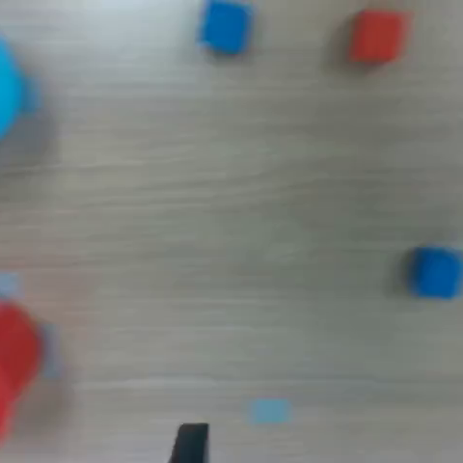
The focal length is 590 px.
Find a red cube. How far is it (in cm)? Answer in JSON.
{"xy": [379, 29], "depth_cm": 33.4}
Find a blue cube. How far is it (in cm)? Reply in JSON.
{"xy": [225, 34], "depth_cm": 33.6}
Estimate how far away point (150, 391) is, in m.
0.428
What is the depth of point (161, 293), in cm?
40.8
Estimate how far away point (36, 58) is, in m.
0.368
